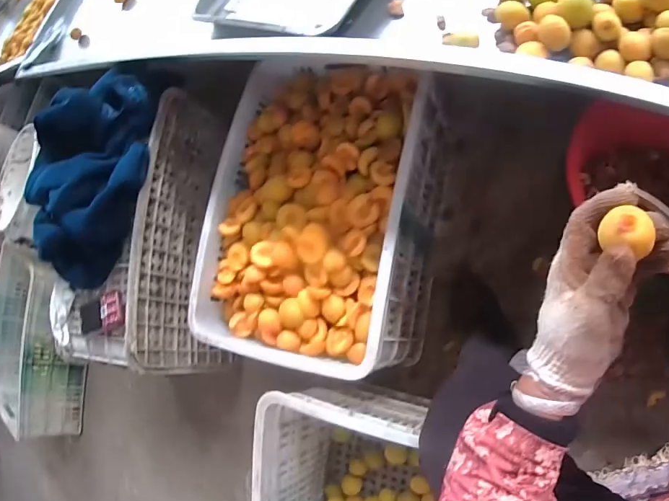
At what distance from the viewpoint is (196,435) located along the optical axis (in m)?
0.974

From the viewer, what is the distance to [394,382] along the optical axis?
2.796 feet

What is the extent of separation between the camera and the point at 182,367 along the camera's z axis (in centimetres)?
79.7

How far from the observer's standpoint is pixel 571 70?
378 millimetres

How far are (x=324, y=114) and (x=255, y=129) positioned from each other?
5.31 inches

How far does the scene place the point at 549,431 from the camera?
29.1 cm

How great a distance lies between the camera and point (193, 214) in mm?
855

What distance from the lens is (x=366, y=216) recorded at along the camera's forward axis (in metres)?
0.651

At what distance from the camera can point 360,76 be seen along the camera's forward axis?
75.0 centimetres

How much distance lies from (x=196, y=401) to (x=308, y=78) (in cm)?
75.0

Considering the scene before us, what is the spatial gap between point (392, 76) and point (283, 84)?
212 mm

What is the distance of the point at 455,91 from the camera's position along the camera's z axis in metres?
0.822

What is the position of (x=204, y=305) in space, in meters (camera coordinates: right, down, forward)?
(-0.231, 0.091, 0.743)

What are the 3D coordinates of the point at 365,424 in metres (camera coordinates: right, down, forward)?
(0.032, 0.240, 0.585)

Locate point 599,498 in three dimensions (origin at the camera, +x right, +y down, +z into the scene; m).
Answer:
(0.276, 0.291, 0.377)
